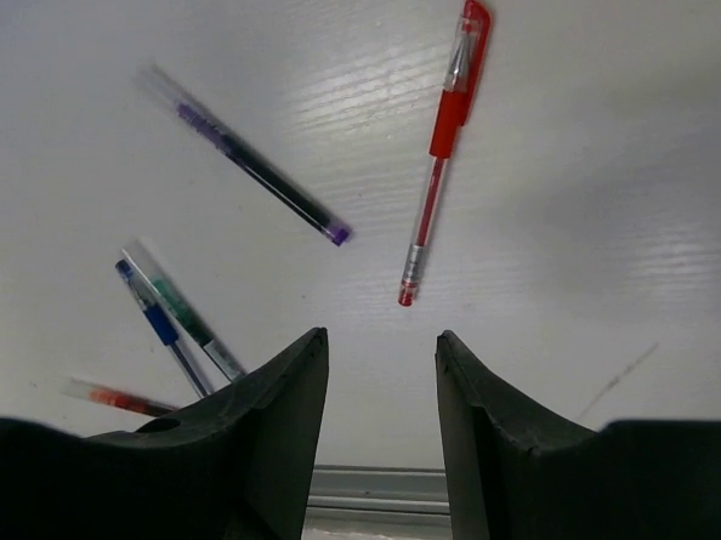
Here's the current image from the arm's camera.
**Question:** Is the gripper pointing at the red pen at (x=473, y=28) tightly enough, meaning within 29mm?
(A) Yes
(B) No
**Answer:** (B)

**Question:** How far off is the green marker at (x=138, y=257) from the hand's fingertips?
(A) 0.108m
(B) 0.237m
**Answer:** (B)

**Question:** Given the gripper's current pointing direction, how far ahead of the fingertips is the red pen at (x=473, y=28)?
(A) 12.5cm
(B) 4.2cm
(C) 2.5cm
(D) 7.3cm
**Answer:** (A)

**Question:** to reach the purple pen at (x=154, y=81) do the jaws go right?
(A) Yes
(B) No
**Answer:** (B)

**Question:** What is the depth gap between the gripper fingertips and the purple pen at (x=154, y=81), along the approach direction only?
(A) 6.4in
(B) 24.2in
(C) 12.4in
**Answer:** (A)

